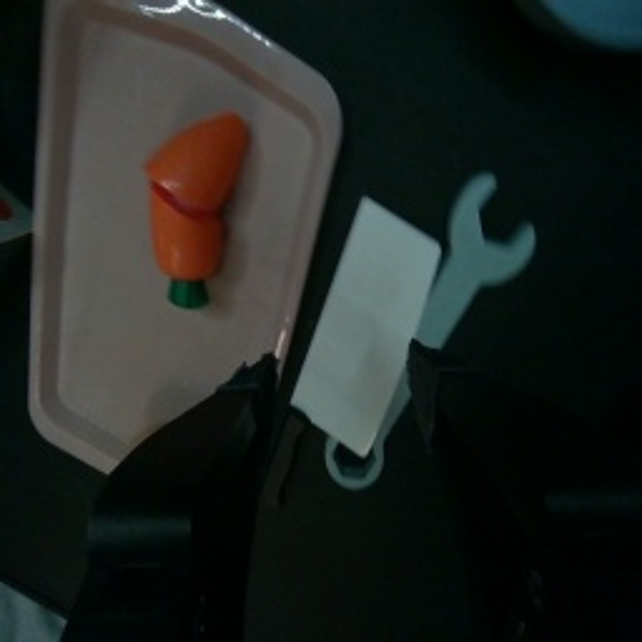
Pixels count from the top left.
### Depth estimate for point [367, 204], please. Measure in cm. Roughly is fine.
It's roughly 20 centimeters from the lens.

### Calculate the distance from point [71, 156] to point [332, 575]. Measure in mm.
Around 248 millimeters.

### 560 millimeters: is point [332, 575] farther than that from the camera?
No

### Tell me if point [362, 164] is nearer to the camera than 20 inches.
Yes

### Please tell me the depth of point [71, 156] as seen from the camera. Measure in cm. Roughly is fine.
20 centimeters, roughly.

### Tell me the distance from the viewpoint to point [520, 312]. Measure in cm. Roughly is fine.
That's 21 centimeters.

